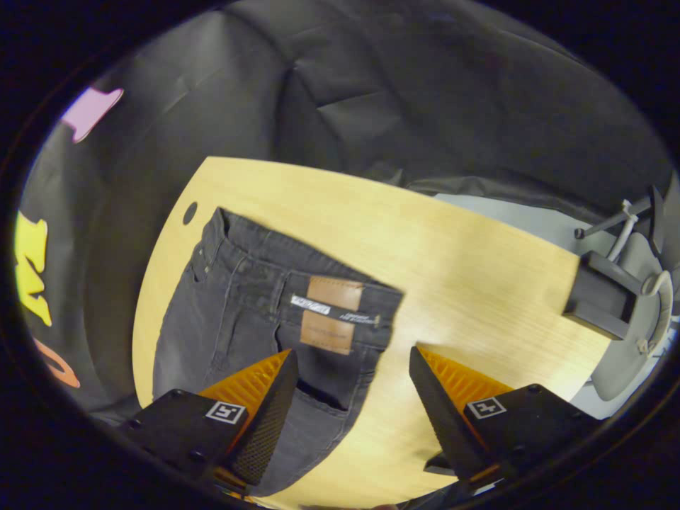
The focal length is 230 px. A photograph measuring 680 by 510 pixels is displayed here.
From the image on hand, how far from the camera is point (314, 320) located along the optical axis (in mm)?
192

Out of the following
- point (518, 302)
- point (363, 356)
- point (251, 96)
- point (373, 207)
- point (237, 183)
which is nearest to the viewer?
point (518, 302)

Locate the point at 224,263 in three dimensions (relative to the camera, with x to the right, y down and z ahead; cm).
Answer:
(-14.2, 1.1, 25.5)

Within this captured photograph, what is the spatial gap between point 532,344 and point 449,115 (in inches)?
32.26

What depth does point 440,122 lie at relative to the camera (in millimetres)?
634

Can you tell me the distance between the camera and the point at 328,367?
0.176 meters

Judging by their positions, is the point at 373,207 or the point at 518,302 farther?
the point at 373,207

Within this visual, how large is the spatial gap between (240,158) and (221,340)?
57.9 cm

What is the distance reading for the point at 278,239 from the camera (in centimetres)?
23.4

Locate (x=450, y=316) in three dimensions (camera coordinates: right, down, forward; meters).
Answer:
(0.082, 0.052, 0.151)

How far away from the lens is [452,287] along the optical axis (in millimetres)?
157

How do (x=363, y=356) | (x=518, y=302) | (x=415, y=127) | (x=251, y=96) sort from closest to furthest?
(x=518, y=302) < (x=363, y=356) < (x=251, y=96) < (x=415, y=127)

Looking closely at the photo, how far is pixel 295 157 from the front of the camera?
2.460ft

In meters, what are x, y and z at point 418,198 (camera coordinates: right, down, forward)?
(0.069, -0.057, 0.189)

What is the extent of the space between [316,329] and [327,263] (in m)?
0.068

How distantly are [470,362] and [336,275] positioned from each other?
0.139 meters

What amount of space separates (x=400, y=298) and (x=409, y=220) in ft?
0.246

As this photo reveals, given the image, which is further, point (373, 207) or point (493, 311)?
point (373, 207)

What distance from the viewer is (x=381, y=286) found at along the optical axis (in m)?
0.179

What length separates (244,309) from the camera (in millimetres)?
225

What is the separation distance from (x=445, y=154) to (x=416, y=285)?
2.813ft

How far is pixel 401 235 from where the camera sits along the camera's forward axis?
187mm

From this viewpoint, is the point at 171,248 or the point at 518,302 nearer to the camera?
the point at 518,302
